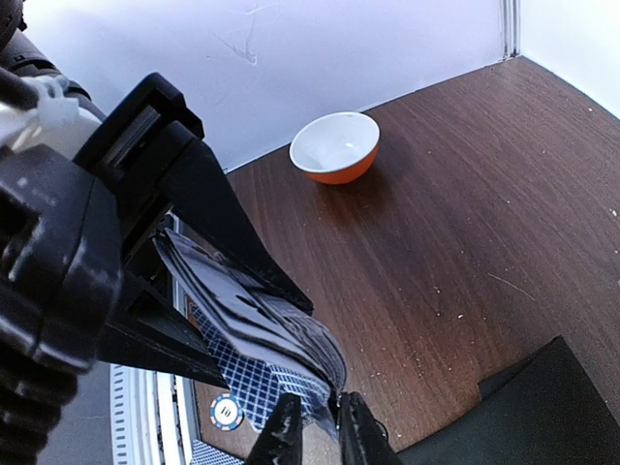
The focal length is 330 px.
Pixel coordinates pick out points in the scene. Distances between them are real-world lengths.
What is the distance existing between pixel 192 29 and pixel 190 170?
45.3 centimetres

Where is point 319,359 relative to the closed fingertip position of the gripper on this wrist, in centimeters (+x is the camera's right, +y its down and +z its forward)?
(0.0, -1.6, 0.1)

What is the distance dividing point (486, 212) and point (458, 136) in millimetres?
140

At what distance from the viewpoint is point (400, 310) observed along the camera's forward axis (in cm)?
30.8

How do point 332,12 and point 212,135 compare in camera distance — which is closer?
point 332,12

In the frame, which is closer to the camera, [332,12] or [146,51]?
[146,51]

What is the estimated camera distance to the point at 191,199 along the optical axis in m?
0.094

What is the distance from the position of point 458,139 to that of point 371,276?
0.779 feet

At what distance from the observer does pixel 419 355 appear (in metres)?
0.275

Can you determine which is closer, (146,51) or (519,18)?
(146,51)

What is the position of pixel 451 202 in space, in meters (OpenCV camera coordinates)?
(0.160, -0.032, 0.360)

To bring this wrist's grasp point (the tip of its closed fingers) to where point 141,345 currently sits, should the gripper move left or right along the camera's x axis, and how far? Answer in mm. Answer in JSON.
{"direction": "left", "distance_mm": 60}

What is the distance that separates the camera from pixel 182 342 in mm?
114

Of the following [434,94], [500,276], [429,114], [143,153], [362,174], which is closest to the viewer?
[143,153]

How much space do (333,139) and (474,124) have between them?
0.686ft

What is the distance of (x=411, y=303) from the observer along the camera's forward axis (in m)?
0.308

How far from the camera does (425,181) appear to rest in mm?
391

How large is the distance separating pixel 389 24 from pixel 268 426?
0.588 meters

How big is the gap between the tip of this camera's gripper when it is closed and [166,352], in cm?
5.6

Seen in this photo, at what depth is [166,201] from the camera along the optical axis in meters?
0.099

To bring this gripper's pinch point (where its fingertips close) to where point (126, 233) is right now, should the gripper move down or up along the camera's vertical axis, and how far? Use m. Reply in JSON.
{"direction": "up", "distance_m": 0.054}

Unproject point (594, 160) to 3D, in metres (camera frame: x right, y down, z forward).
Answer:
(0.373, -0.093, 0.321)

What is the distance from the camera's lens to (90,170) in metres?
0.085

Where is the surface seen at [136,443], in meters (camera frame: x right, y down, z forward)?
(-0.211, 0.251, 0.293)

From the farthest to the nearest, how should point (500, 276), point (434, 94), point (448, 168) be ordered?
point (434, 94) > point (448, 168) > point (500, 276)

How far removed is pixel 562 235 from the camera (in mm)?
287

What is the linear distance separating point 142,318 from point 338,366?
73mm
